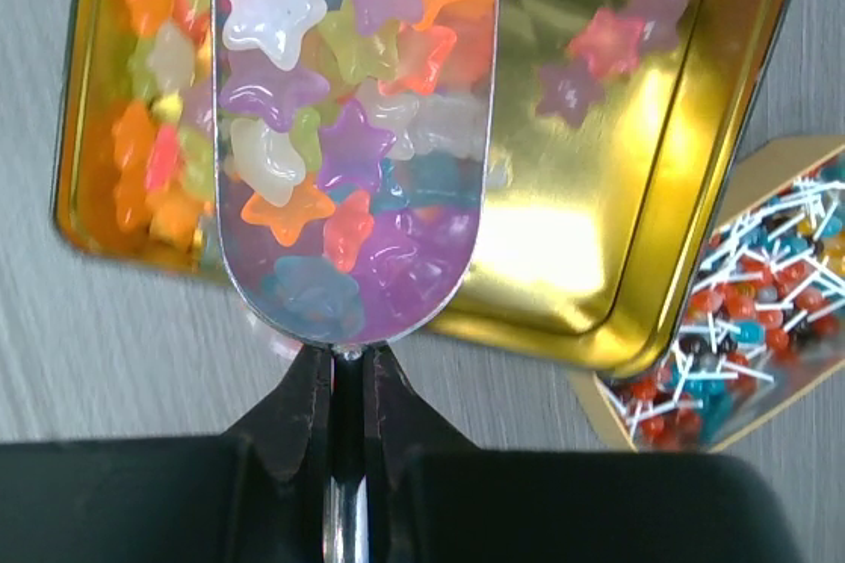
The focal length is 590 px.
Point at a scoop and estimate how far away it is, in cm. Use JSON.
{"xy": [352, 62], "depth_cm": 11.7}
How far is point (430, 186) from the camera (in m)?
0.123
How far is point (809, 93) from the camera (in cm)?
34.4
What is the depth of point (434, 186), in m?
0.123
